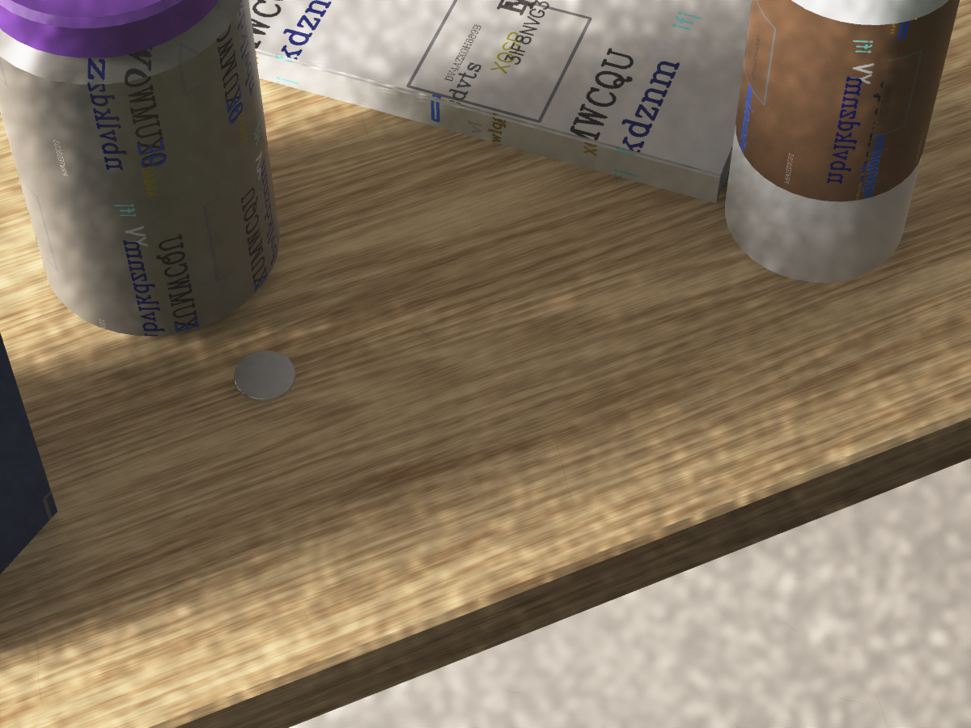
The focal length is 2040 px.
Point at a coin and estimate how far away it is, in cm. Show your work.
Position in the image: (265, 376)
Edge pixels: (234, 376), (294, 376)
Span in the image = 294 − 234 = 60 px
Real span ≈ 1.9 cm
Distance from the camera = focal length × real span ÷ span in the image = 2040 × 1.9 ÷ 60 = 64.6 cm
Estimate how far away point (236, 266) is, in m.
0.640
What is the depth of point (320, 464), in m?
0.626
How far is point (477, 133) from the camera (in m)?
0.705
